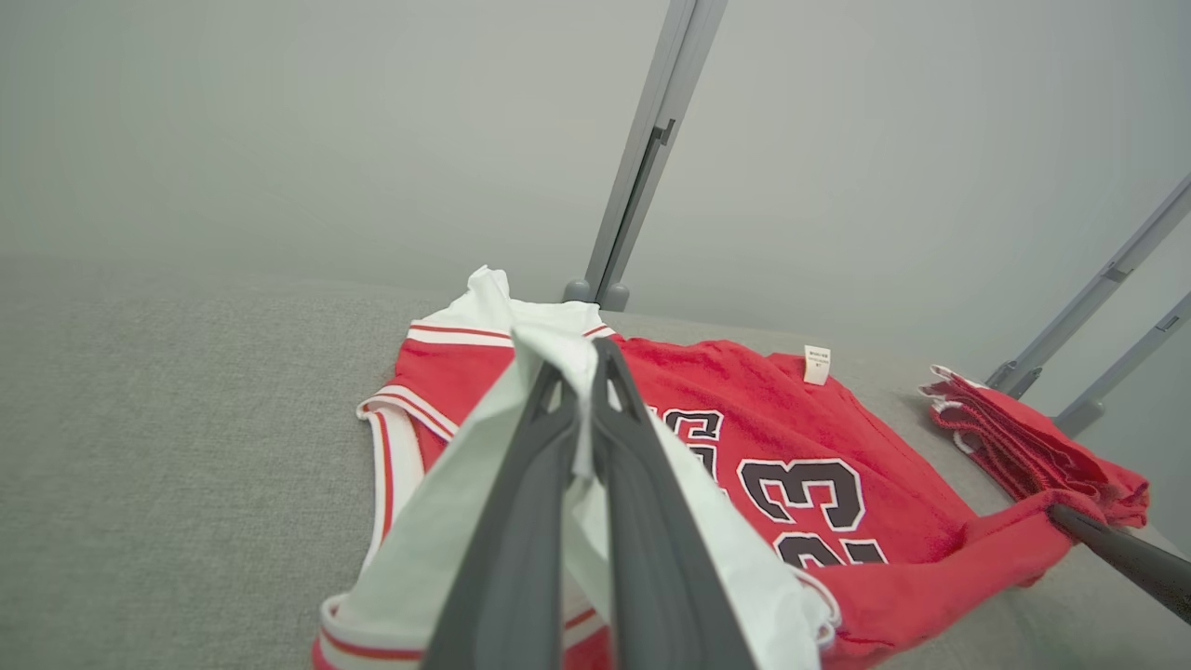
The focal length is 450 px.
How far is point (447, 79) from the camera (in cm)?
54.1
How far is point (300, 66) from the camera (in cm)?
50.6
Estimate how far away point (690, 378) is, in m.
0.342
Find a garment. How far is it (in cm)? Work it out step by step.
Location: (1036, 462)
Endpoints: (1009, 492), (1053, 422)
Apparent span = √((1053 − 1009)² + (492 − 422)²) = 83 px
Physical span ≈ 6.6 cm
Depth = focal length × physical span ÷ apparent span = 450 × 6.6 ÷ 83 = 35.8 cm
